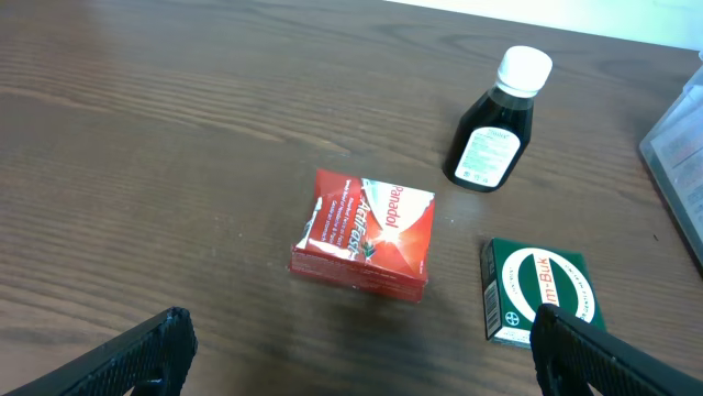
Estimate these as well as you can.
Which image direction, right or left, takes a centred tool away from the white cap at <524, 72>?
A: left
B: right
A
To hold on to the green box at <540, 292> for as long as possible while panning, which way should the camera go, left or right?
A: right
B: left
A
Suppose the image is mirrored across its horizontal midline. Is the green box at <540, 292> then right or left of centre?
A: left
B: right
B
